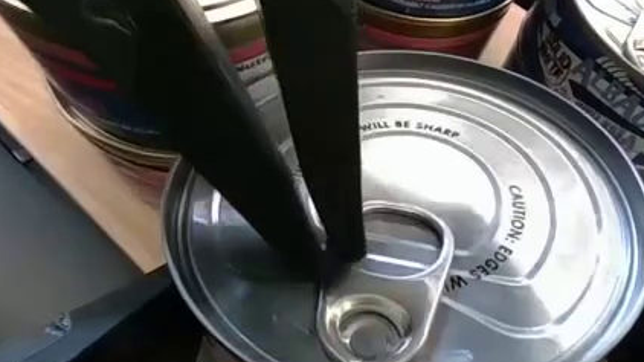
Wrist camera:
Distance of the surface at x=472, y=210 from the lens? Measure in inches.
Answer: Close to 3.3 in.
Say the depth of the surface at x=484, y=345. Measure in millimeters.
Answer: Close to 69 mm.
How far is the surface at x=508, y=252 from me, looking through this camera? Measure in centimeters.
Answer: Somewhere near 7.9 cm.
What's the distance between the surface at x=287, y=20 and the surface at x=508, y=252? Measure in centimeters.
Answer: Just about 5.0 cm.
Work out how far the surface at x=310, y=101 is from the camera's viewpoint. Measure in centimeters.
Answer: 6.6 cm or so.
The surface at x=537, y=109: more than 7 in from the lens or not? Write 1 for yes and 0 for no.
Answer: 0
